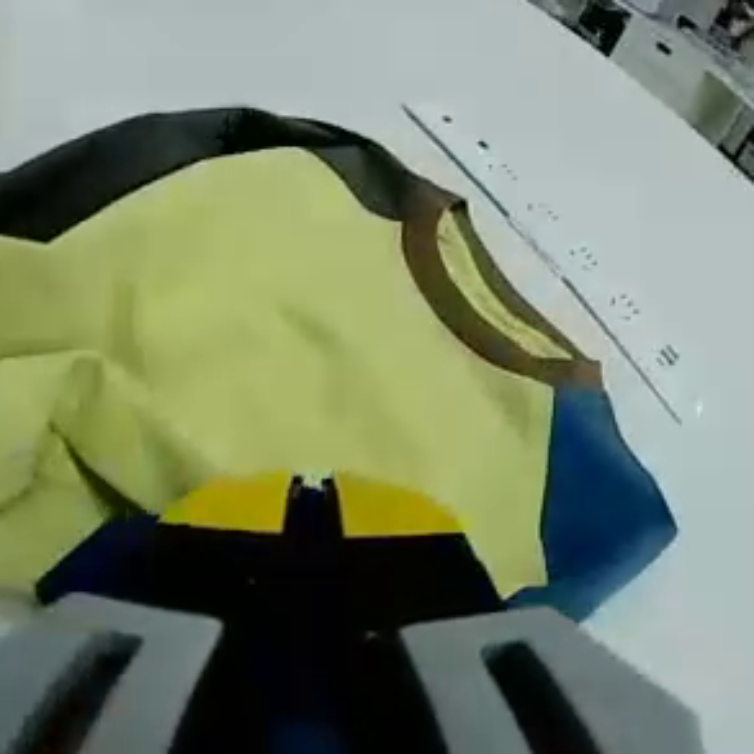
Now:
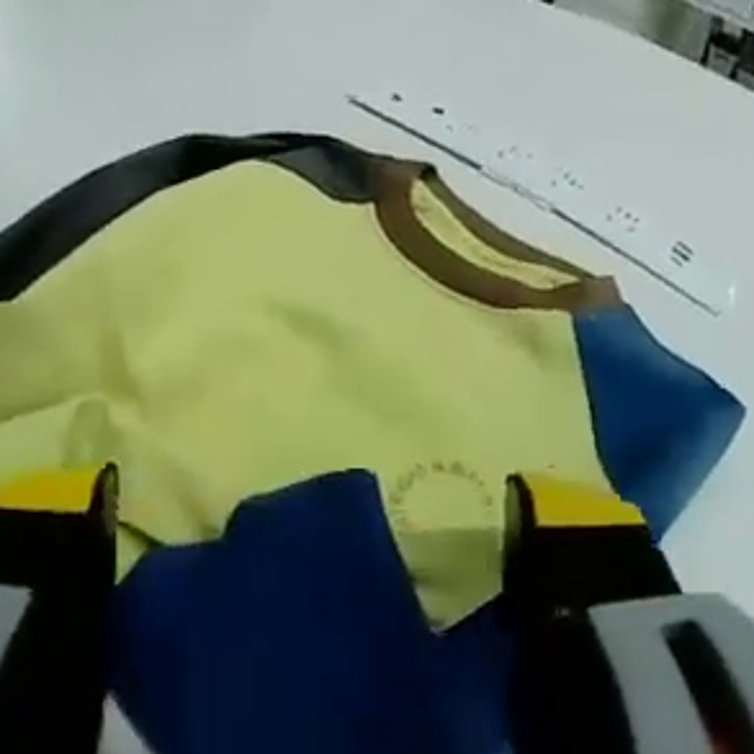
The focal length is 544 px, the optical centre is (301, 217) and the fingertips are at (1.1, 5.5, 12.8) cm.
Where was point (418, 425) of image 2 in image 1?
[391, 463]
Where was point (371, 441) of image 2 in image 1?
[345, 464]
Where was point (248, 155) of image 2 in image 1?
[295, 142]
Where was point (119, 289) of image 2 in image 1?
[145, 253]
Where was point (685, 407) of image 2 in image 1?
[628, 511]
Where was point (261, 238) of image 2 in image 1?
[290, 233]
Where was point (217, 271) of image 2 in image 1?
[241, 256]
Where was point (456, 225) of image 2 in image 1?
[472, 267]
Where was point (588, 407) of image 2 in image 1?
[543, 486]
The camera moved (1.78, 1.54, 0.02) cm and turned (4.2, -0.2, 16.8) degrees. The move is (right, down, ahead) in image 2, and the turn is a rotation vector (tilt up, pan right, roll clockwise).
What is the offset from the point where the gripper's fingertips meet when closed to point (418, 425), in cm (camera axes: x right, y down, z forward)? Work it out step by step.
Same point in image 1: (391, 463)
Lens distortion: too large to triangulate
Estimated depth ≈ 16.7 cm
Right of the camera ≈ 3.8 cm
Down from the camera ≈ 6.9 cm
Offset = (right, down, depth) - fingertips = (3.8, 6.9, 16.7) - (1.1, 5.5, 12.8) = (2.7, 1.4, 3.9) cm
Between the fingers? no
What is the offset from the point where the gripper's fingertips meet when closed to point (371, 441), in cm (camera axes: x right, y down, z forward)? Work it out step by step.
Same point in image 1: (345, 464)
Lens distortion: too large to triangulate
Estimated depth ≈ 16.2 cm
Right of the camera ≈ 2.2 cm
Down from the camera ≈ 7.1 cm
Offset = (right, down, depth) - fingertips = (2.2, 7.1, 16.2) - (1.1, 5.5, 12.8) = (1.1, 1.6, 3.4) cm
Between the fingers? no
